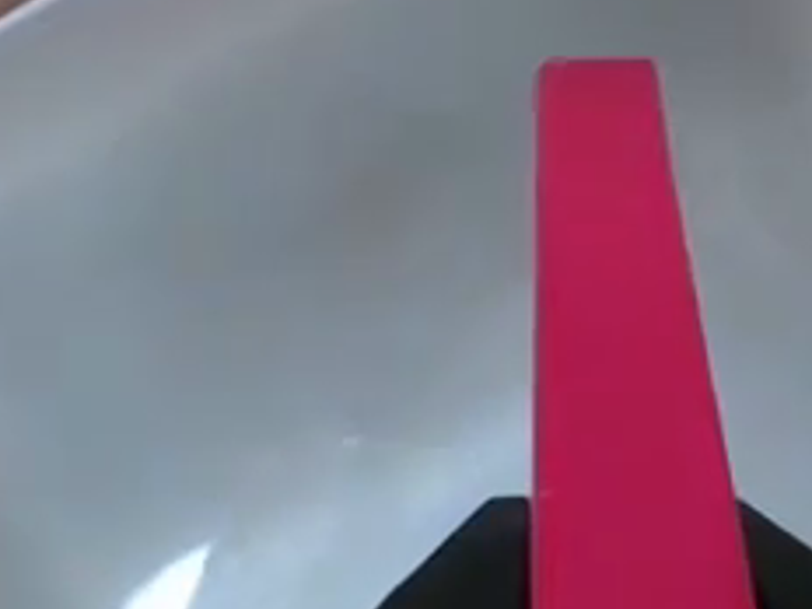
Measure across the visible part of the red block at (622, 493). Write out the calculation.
True size ≈ 1.6 cm
Endpoints: (533, 493), (733, 493)
Size in pixels = 733 - 533 = 200 px
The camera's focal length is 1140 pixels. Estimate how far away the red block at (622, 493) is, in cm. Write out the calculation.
Distance from the camera = focal length × true size / size in pixels = 1140 × 1.6 / 200 = 9.1 cm
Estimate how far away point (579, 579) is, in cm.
8.1
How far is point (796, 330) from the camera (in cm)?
18.9
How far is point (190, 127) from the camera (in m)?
0.177
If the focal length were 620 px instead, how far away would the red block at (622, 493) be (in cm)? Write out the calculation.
Distance from the camera = focal length × true size / size in pixels = 620 × 1.6 / 200 = 5.0 cm
